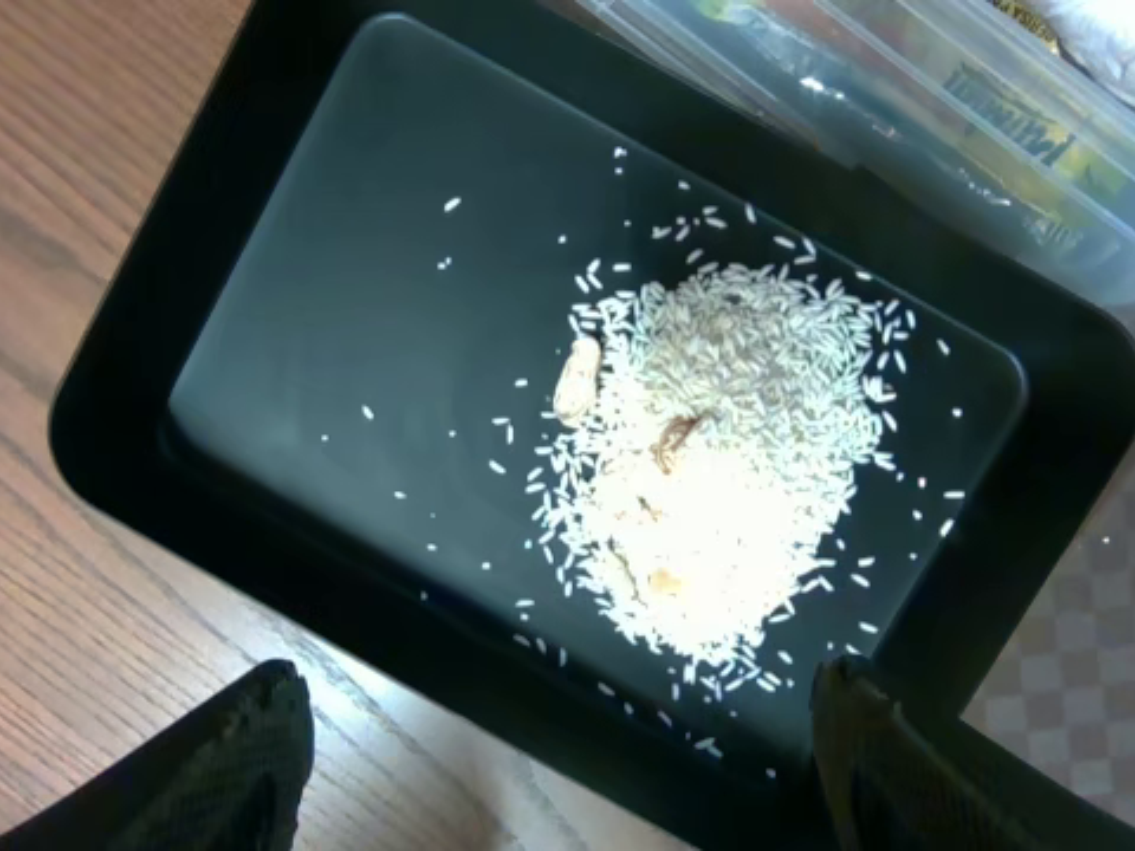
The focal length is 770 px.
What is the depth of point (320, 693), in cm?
26.5
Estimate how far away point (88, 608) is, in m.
0.267
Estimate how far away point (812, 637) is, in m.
0.253
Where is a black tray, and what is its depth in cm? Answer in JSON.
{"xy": [251, 481], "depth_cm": 26.0}
